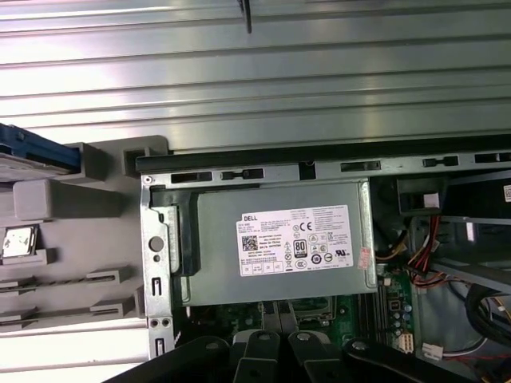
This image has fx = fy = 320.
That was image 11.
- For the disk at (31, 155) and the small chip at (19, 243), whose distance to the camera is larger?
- the small chip
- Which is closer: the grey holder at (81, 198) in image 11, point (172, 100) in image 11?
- the grey holder at (81, 198) in image 11
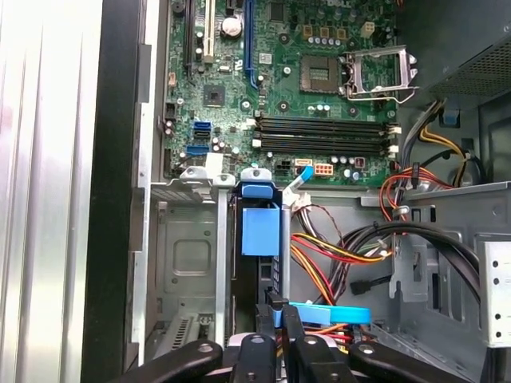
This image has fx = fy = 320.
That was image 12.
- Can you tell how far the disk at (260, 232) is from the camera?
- 0.174 m
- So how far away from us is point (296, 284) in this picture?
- 0.328 m
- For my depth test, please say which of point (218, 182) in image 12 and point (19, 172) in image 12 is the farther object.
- point (19, 172) in image 12
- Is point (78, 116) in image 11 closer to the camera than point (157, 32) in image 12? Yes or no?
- no
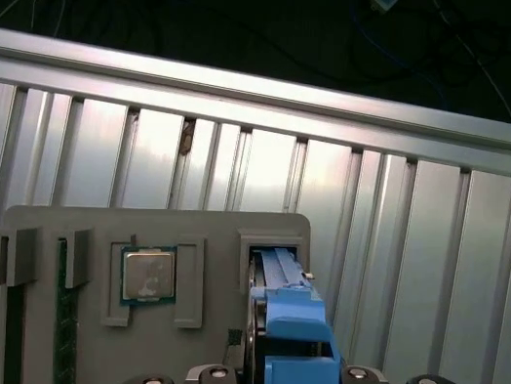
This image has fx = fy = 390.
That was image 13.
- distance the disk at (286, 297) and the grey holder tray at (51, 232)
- 0.188 m
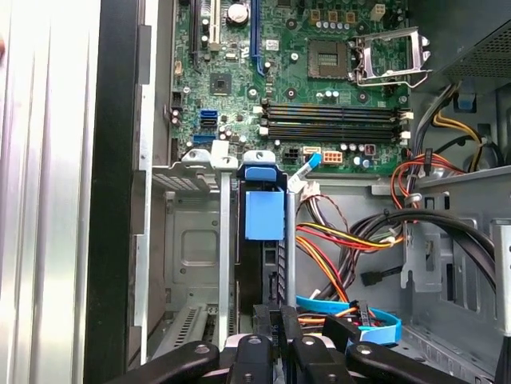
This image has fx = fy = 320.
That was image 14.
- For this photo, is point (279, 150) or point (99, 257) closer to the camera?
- point (99, 257)
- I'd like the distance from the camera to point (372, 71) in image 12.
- 0.340 m
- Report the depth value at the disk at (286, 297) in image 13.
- 0.120 m
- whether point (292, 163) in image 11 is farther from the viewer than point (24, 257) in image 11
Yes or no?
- no
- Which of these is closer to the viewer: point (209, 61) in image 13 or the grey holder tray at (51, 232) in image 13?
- the grey holder tray at (51, 232) in image 13
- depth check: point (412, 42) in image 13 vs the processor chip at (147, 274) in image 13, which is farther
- point (412, 42) in image 13
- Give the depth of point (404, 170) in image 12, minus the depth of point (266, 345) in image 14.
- 0.201 m
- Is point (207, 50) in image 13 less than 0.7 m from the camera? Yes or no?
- no
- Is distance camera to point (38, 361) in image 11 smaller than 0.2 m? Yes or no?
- no
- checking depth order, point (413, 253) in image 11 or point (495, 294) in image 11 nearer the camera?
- point (495, 294) in image 11
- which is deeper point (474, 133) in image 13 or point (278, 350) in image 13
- point (474, 133) in image 13
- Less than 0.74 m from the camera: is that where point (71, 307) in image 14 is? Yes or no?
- yes
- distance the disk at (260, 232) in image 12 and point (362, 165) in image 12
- 0.192 m
